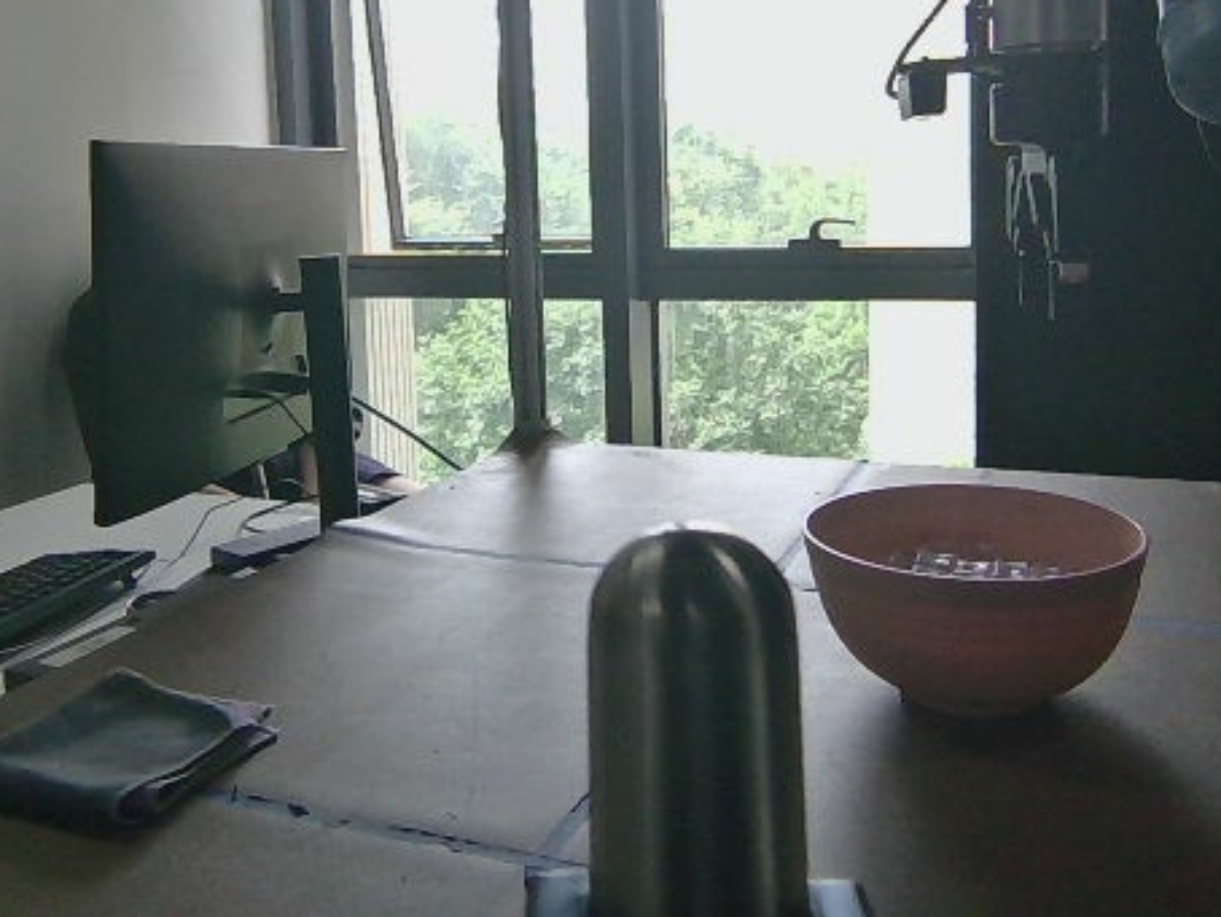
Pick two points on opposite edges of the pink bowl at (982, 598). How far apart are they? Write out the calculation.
Real size ≈ 16.7 cm
Edge pixels: (821, 599), (1133, 599)
Size in the image = 1133 − 821 = 312 px
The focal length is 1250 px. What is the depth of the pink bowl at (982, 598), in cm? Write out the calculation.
Distance from the camera = focal length × real size ÷ size in the image = 1250 × 16.7 ÷ 312 = 66.9 cm
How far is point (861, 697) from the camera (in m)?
0.740
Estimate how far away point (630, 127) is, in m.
2.907
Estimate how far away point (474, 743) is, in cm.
70.0
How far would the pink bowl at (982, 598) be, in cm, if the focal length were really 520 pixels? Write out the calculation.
Distance from the camera = focal length × real size ÷ size in the image = 520 × 16.7 ÷ 312 = 27.8 cm
